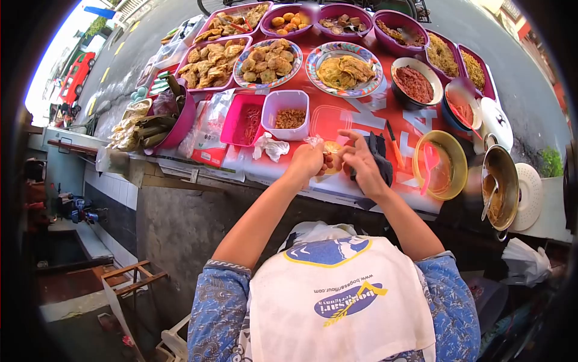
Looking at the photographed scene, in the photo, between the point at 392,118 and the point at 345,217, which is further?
the point at 345,217

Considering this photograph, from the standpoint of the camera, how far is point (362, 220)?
1136mm

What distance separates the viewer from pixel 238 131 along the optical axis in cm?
56.1

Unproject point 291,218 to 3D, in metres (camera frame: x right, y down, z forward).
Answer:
(-0.031, 0.217, 1.310)

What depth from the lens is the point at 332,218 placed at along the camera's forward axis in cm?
119.3

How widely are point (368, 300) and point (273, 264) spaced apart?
142mm

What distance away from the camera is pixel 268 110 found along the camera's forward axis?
47.1cm

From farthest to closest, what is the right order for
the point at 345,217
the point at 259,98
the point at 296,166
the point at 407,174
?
the point at 345,217 → the point at 259,98 → the point at 407,174 → the point at 296,166

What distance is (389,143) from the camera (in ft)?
1.585

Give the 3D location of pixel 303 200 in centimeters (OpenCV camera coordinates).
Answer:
(5.0, 8.4, 121.2)

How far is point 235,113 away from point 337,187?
39.4 centimetres

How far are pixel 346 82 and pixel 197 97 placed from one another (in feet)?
1.807

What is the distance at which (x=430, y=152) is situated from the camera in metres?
0.427

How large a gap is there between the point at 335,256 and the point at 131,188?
2.412 meters

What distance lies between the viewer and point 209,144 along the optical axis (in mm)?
552

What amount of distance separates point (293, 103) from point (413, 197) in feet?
1.459

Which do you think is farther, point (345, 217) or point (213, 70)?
point (345, 217)

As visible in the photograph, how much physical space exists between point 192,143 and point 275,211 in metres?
0.462

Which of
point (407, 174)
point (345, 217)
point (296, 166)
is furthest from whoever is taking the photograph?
point (345, 217)

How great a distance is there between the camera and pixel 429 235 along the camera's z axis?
275 millimetres

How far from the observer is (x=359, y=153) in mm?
310

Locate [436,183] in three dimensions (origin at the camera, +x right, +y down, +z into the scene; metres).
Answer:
(0.438, -0.013, 0.453)
